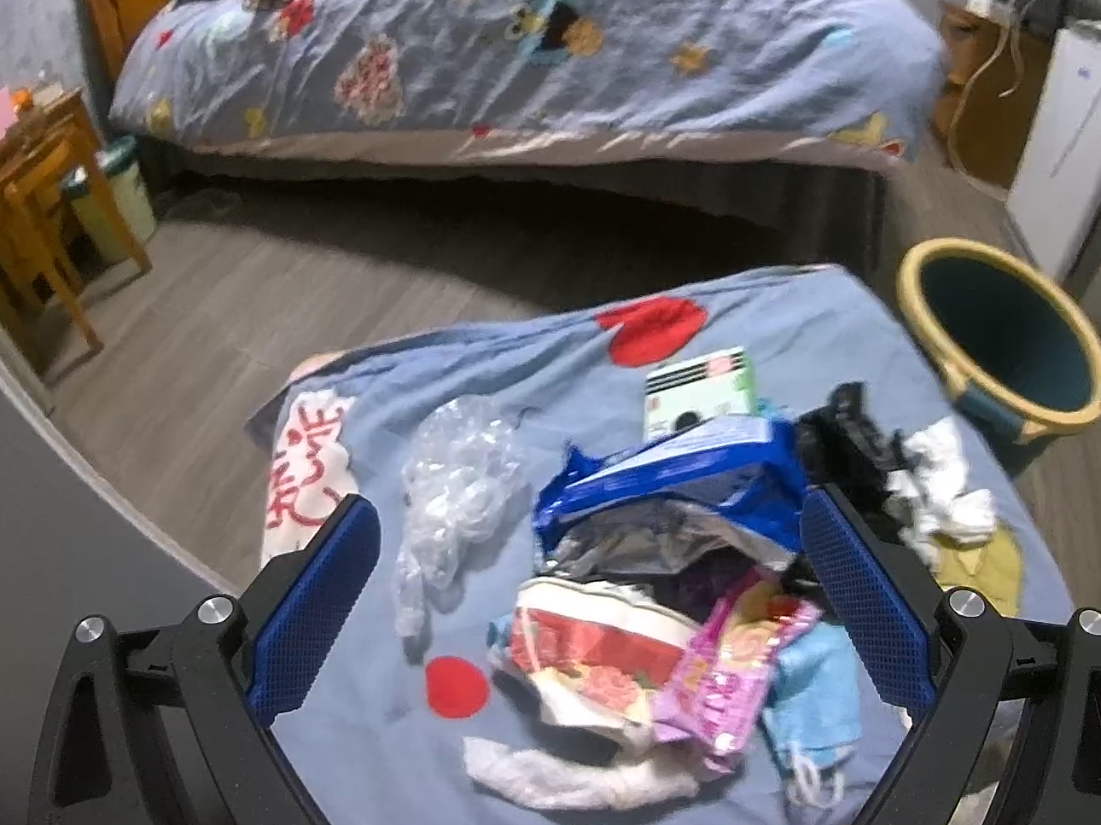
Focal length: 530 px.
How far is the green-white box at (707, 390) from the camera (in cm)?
35.6
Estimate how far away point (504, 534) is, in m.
0.30
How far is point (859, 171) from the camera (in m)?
0.57
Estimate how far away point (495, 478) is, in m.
0.30
